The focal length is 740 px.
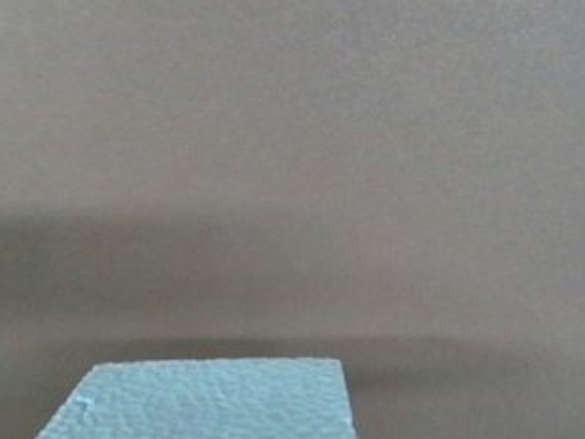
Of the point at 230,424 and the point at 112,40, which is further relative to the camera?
the point at 112,40

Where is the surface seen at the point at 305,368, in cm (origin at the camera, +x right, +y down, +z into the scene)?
(0.3, 3.5, 17.0)

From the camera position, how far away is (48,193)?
224mm

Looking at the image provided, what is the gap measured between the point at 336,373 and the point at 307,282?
0.219 feet

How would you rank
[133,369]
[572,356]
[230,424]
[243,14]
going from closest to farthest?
1. [230,424]
2. [133,369]
3. [243,14]
4. [572,356]

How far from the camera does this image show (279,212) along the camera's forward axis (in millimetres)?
227

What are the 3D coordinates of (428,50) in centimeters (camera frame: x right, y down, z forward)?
(3.9, -4.8, 21.9)

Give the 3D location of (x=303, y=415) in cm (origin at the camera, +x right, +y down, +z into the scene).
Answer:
(0.2, 3.7, 13.7)

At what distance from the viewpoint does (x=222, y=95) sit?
22.0cm

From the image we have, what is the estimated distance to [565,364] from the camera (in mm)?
238

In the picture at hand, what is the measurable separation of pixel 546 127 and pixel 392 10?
0.057 metres

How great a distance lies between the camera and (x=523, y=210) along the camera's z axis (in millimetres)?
229

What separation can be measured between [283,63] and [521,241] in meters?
0.090

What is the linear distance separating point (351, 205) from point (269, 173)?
27 mm

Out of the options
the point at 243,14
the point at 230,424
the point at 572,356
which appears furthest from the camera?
the point at 572,356

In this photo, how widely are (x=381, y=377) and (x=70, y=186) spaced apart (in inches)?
4.57

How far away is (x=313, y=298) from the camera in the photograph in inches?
9.15

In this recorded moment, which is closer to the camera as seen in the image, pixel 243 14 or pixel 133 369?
pixel 133 369

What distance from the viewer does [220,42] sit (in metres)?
0.217

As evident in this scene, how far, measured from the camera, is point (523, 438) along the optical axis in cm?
24.3

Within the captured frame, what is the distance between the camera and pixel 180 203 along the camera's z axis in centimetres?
22.6

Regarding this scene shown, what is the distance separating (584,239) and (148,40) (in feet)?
0.472

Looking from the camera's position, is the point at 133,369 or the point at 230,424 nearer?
the point at 230,424
